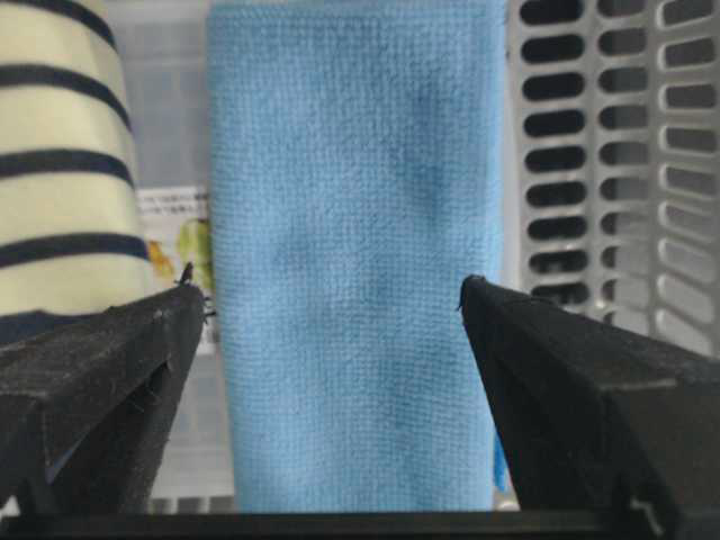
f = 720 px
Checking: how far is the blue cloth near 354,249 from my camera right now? ~18.2 cm.
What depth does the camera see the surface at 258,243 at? ~17.9 cm.
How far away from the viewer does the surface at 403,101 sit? ~17.1 cm.
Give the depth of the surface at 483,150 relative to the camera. ~17.1 cm.
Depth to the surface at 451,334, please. ~17.8 cm.
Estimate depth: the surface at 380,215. ~17.9 cm.
